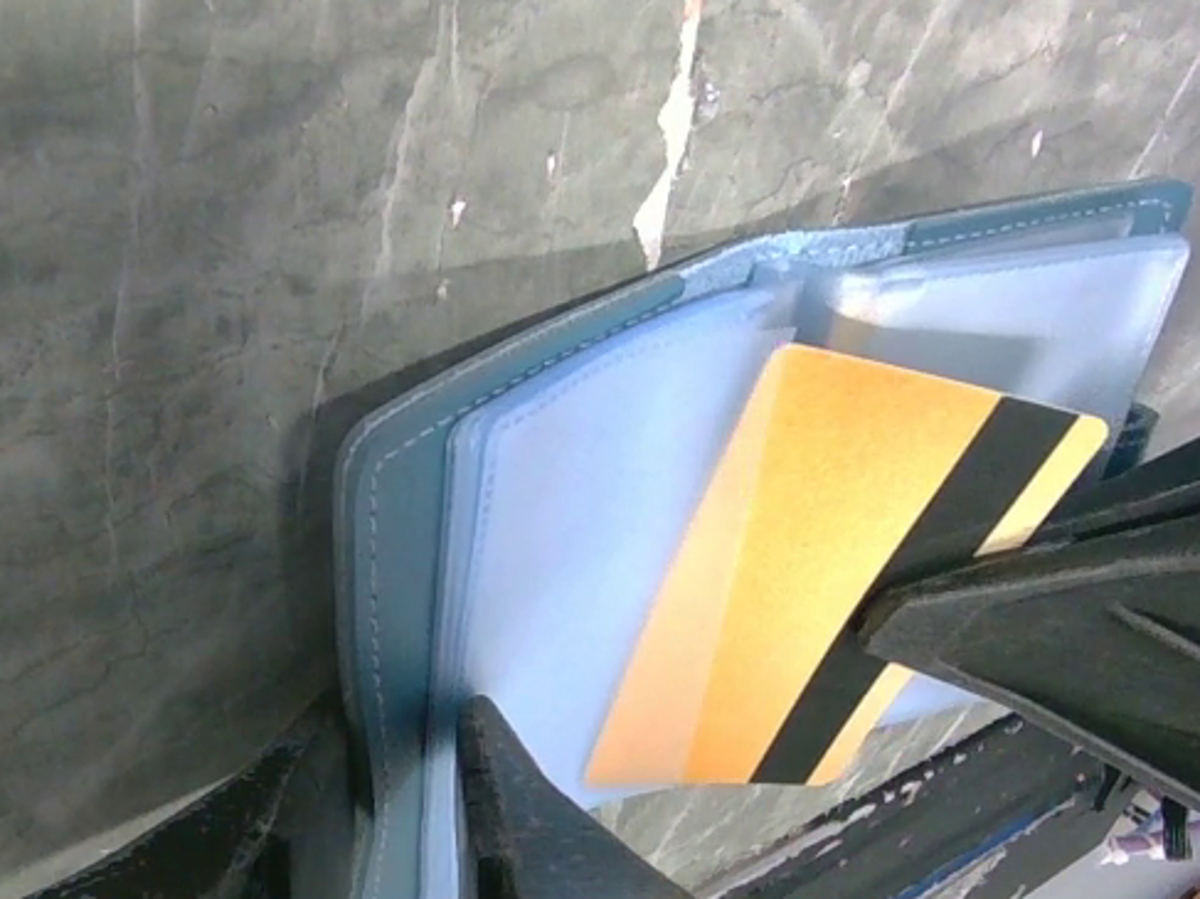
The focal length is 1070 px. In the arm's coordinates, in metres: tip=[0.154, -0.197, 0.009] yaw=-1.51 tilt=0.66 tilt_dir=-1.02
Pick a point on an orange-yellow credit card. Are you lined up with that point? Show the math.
Orange-yellow credit card: at (898, 471)
Spot straight below the gripper: (404, 707)
Offset right in the image ≈ 0.073 m
Offset up in the image ≈ 0.026 m
Image right, in the arm's axes = (cos(yaw), sin(yaw)) = (cos(-1.51), sin(-1.51)) = (0.061, -0.998)
Image up, in the arm's axes = (-sin(yaw), cos(yaw)) = (0.998, 0.061)
Move = offset right · image right + offset up · image up = 0.073 · (0.061, -0.998) + 0.026 · (0.998, 0.061) = (0.030, -0.071) m
Goal = tip + move = (0.154, -0.197) + (0.030, -0.071) = (0.184, -0.268) m
Distance to move = √(0.030² + (-0.071)²) = 0.077 m
Lined up (within 0.02 m)? 0.077 ≥ 0.02, so no
